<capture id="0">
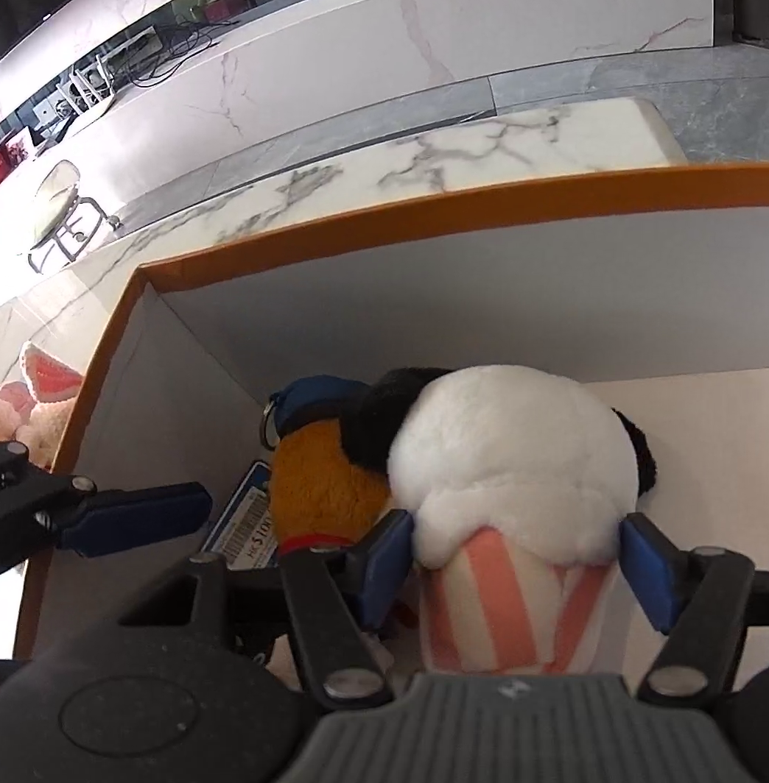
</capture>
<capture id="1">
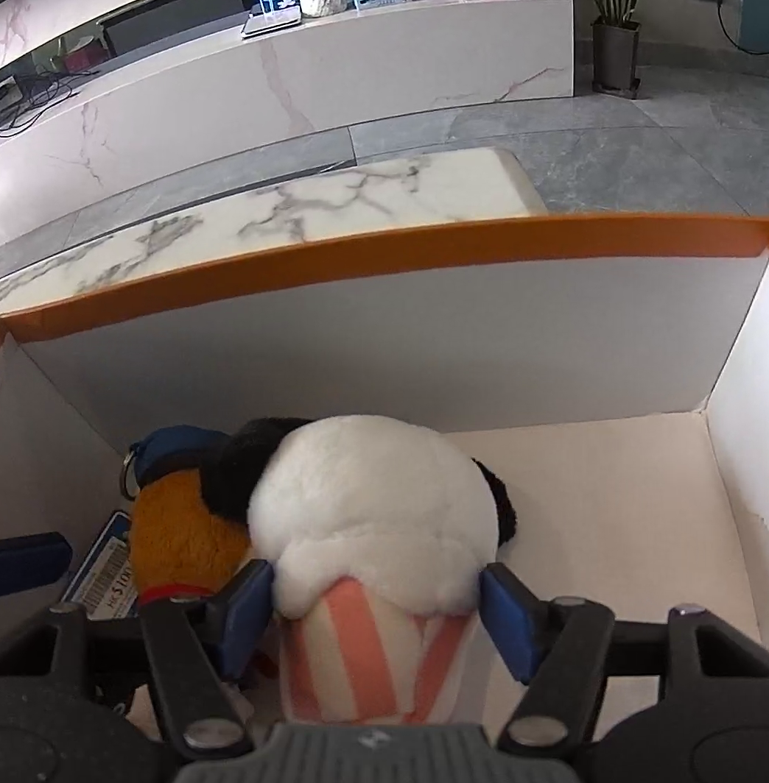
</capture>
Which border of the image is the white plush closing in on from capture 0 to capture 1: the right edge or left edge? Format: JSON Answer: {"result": "left edge"}
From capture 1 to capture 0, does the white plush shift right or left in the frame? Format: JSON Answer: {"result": "right"}
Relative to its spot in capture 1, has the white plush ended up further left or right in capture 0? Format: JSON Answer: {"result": "right"}
